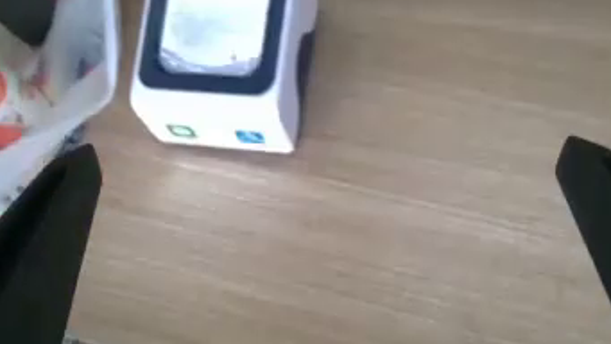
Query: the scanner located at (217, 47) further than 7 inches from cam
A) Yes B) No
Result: A) Yes
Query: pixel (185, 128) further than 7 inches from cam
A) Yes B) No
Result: A) Yes
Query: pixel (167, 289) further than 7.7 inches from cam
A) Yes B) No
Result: A) Yes
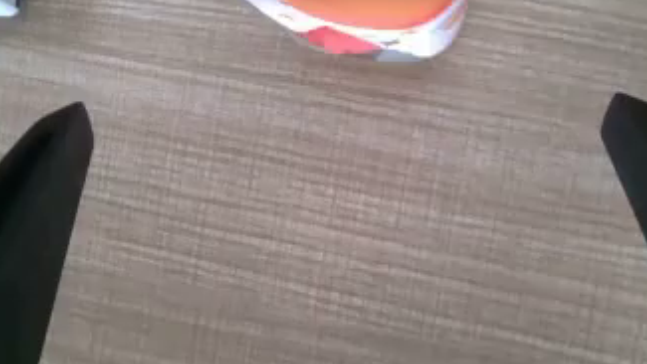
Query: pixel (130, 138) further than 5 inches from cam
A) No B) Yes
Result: B) Yes
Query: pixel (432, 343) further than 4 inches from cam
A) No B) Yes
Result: B) Yes
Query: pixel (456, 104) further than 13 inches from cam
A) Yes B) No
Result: B) No
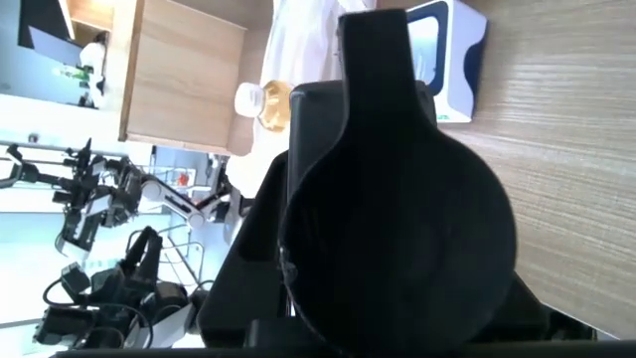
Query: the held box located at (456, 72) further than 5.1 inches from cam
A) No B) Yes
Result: B) Yes
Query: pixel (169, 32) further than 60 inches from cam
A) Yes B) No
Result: B) No
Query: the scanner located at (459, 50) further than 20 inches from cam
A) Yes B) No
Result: B) No
